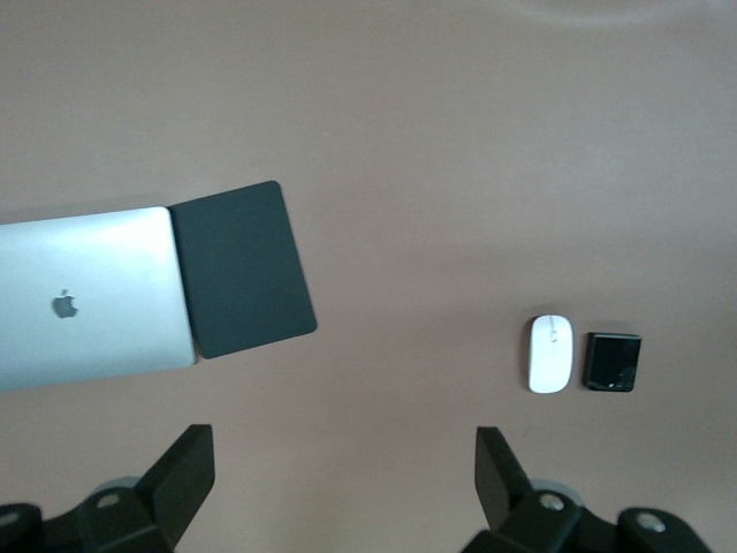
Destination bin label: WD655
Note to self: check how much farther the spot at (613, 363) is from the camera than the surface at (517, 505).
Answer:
around 20.5 inches
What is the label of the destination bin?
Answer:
WD655
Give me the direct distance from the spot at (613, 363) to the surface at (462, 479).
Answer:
around 10.8 inches
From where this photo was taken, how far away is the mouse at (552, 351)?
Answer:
around 24.1 inches
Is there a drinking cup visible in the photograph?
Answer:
No, there is not.
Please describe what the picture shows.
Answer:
The picture shows a laptop with an Apple logo partly covering a dark rectangular mat, with a computer mouse and a small black glossy object to the right, and two black gripper parts at the bottom edge.
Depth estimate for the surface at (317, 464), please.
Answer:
around 24.8 inches
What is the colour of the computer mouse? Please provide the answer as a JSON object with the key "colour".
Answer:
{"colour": "white"}
